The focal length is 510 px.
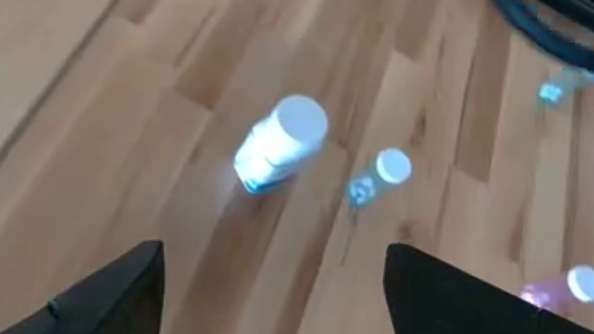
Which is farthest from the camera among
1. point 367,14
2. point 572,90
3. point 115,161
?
point 572,90

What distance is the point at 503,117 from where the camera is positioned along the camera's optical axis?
558 mm

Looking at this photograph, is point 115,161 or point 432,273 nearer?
point 432,273

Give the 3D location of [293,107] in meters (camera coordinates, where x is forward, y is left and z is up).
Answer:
(0.356, 0.003, 0.041)

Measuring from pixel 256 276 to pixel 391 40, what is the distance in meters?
0.297

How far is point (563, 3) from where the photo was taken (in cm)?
66.9

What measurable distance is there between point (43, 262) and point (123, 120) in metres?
0.125

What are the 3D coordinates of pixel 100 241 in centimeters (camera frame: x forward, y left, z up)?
(34.7, 14.0, -5.3)

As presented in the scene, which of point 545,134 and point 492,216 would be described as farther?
point 545,134

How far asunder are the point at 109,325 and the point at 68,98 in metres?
0.357

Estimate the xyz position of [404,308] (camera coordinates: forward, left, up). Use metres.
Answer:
(0.100, -0.020, -0.027)

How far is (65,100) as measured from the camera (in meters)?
0.380

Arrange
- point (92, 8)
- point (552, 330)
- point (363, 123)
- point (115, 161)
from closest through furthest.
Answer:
point (552, 330) → point (92, 8) → point (115, 161) → point (363, 123)

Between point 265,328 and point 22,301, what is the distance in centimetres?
16.8

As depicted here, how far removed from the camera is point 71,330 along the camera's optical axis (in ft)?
0.207

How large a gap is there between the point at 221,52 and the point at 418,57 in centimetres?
21.4

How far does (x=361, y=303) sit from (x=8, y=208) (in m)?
0.271

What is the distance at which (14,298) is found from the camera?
311 mm

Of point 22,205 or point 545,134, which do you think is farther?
point 545,134

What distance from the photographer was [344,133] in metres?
0.470

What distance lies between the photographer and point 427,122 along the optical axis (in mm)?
514

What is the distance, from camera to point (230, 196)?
0.401 m

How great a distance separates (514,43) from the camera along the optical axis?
0.618 m
